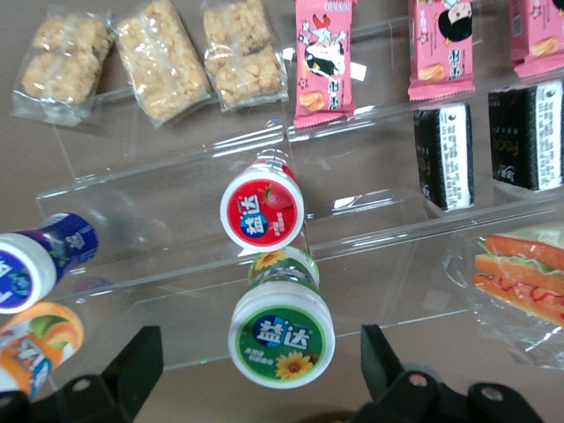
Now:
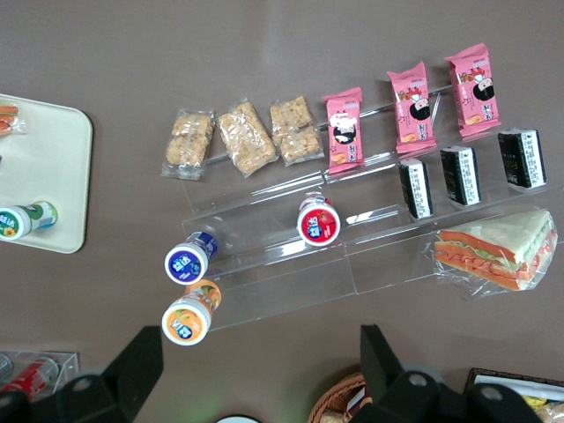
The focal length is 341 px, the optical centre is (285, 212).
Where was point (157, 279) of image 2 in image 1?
hidden
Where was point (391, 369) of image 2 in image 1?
on the gripper
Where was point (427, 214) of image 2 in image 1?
[465, 203]
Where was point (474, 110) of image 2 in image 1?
[548, 29]
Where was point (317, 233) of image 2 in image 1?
[259, 229]
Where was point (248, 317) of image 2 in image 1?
[166, 345]
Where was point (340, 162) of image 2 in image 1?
[314, 108]
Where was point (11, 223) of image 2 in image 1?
out of view
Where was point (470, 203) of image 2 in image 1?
[543, 187]
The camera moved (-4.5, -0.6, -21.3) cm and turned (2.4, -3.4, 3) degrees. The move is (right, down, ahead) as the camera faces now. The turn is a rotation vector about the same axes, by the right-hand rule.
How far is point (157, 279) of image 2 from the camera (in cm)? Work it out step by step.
Match in image 1: hidden, so can't triangulate
Depth by eye ≈ 64.1 cm
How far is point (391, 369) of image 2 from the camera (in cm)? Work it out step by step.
Match in image 1: it moves with the camera, so can't triangulate
Depth by eye ≈ 10.5 cm
